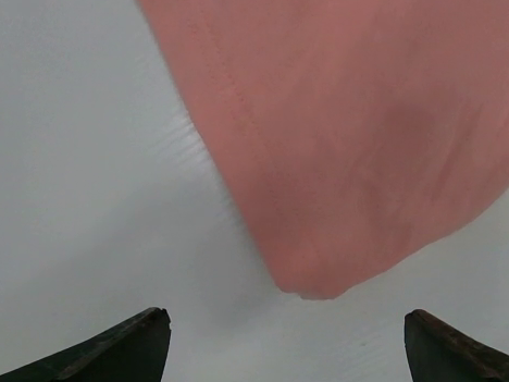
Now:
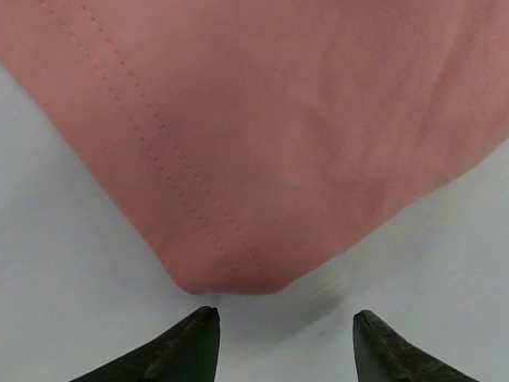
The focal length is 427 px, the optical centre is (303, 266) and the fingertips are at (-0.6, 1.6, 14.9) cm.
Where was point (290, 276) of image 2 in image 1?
[346, 287]
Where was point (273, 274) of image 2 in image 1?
[335, 285]
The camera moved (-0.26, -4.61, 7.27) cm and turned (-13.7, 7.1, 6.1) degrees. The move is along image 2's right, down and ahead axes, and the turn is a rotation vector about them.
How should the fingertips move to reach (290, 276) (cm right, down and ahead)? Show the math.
In image 1: (346, 287)
Lens distortion: small
With the camera's turn undone = (346, 287) rotated by (13.7, -7.1, -6.1) degrees = (290, 182)
Parallax in y = 182 − 276 = -94 px
Pixels from centre = 182 − 266 = -84 px
Depth = (focal length × move down − pixels from centre × move ahead) ÷ parallax = (427 × (-4.61) − (-84) × 7.27) ÷ (-94) = (-1968.47 − (-610.68)) ÷ (-94) = -1357.79 ÷ (-94) = 14.4 cm
Right of the camera = (x − centre x) × depth ÷ focal length = (290 − 303) × 14.4 ÷ 427 = -0.4 cm
Down from the camera = (y − centre y) × depth ÷ focal length = (276 − 266) × 14.4 ÷ 427 = 0.3 cm
Offset = (right, down, depth) − fingertips = (-0.4, 0.3, 14.4) − (-0.6, 1.6, 14.9) = (0.2, -1.3, -0.5) cm
Would closing now pinch that exact spot? maybe
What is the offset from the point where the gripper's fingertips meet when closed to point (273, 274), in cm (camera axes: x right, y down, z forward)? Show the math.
In image 1: (335, 285)
Lens distortion: small
With the camera's turn undone = (335, 285) rotated by (13.7, -7.1, -6.1) degrees = (278, 181)
Parallax in y = 181 − 274 = -93 px
Pixels from centre = 181 − 266 = -85 px
Depth = (focal length × move down − pixels from centre × move ahead) ÷ parallax = (427 × (-4.61) − (-85) × 7.27) ÷ (-93) = (-1968.47 − (-617.95)) ÷ (-93) = -1350.52 ÷ (-93) = 14.5 cm
Right of the camera = (x − centre x) × depth ÷ focal length = (273 − 303) × 14.5 ÷ 427 = -1.0 cm
Down from the camera = (y − centre y) × depth ÷ focal length = (274 − 266) × 14.5 ÷ 427 = 0.3 cm
Offset = (right, down, depth) − fingertips = (-1.0, 0.3, 14.5) − (-0.6, 1.6, 14.9) = (-0.4, -1.3, -0.4) cm
Would closing now pinch that exact spot? maybe
